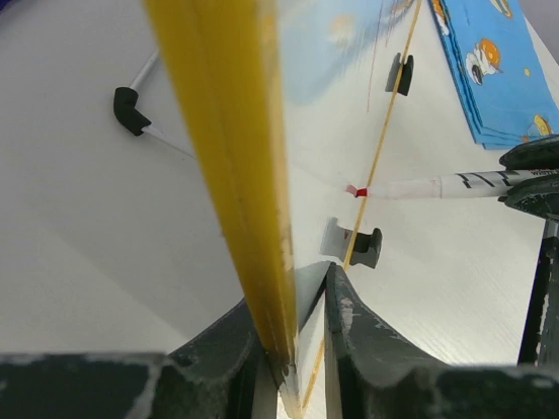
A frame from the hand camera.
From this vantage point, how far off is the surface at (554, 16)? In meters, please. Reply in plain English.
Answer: The surface at (554, 16) lies at roughly 0.641 meters from the camera.
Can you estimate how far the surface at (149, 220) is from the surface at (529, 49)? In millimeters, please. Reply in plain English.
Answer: Measured in 3D, the distance from the surface at (529, 49) to the surface at (149, 220) is 525 millimeters.
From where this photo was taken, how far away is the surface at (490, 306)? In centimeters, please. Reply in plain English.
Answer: The range from the camera to the surface at (490, 306) is 35.3 centimeters.
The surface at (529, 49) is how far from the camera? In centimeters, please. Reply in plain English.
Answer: The camera is separated from the surface at (529, 49) by 52.7 centimeters.
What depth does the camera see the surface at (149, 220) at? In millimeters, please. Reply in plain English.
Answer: In this image, the depth of the surface at (149, 220) is roughly 224 millimeters.
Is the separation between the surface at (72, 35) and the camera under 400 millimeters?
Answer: yes
